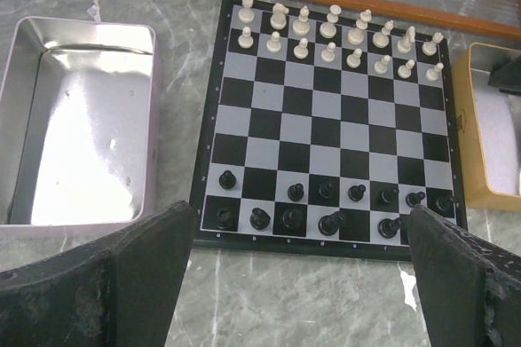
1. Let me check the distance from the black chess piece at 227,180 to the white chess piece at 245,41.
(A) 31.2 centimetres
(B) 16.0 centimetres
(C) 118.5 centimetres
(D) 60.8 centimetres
B
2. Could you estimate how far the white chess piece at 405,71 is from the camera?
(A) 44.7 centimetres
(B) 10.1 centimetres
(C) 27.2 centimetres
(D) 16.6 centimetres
A
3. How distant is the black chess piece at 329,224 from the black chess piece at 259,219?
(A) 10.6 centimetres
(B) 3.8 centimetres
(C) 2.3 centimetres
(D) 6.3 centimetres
D
